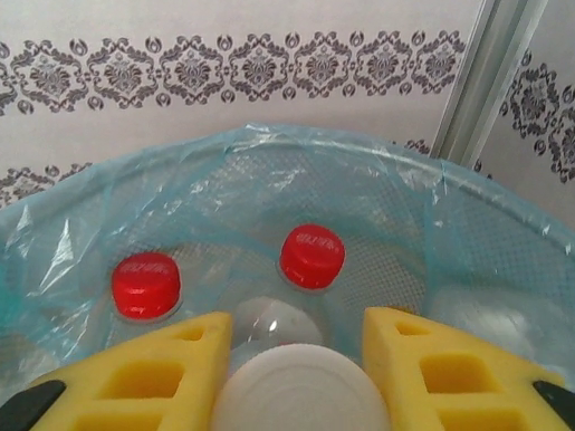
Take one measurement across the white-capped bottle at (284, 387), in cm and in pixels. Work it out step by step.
Real size: about 2.4 cm
Opposite edges: (224, 387), (375, 387)
Size in the image = 375 - 224 = 151 px
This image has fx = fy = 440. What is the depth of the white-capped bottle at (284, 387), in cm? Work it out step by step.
Distance = focal length * real size / size in the image = 440 * 2.4 / 151 = 7.0 cm
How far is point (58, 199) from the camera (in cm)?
16.7
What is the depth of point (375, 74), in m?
0.430
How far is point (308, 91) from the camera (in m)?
0.430
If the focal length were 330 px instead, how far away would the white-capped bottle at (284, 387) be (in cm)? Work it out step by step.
Distance = focal length * real size / size in the image = 330 * 2.4 / 151 = 5.2 cm
